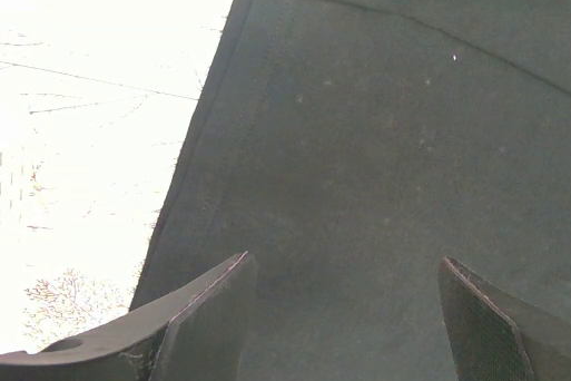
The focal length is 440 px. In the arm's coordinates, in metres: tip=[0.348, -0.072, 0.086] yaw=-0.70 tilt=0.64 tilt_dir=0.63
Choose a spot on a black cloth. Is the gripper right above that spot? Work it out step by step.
Black cloth: at (493, 106)
Where the gripper would land: (321, 213)
Offset right in the picture ≈ 0.086 m
Offset up in the picture ≈ 0.052 m
Picture right, in the arm's axes = (cos(yaw), sin(yaw)) = (cos(-0.70), sin(-0.70)) = (0.765, -0.644)
Picture up, in the arm's axes = (-sin(yaw), cos(yaw)) = (0.644, 0.765)
Move = offset right × picture right + offset up × picture up = 0.086 × (0.765, -0.644) + 0.052 × (0.644, 0.765) = (0.099, -0.016) m
Target = tip + move = (0.348, -0.072) + (0.099, -0.016) = (0.447, -0.088) m
Length of the move = √(0.099² + (-0.016)²) = 0.100 m
Lined up (within 0.02 m)? 0.100 ≥ 0.02, so no
